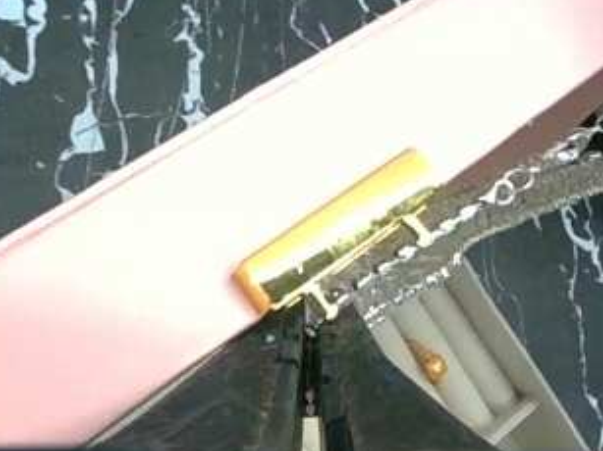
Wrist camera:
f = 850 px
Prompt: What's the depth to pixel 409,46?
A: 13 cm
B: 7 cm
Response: A

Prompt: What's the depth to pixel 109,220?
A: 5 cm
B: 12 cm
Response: B

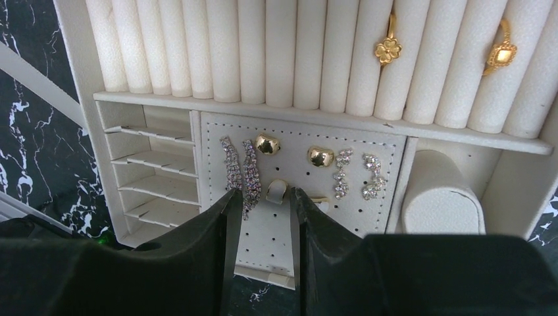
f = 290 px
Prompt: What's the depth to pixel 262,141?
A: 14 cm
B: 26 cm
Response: A

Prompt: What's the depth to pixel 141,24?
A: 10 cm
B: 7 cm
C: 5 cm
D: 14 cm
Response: D

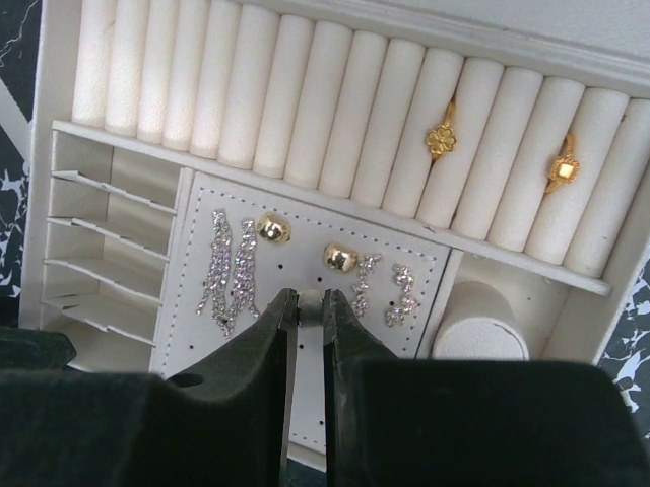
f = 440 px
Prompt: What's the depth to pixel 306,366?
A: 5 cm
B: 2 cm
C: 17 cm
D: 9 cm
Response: C

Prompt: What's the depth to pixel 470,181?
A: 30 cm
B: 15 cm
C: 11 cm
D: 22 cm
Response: B

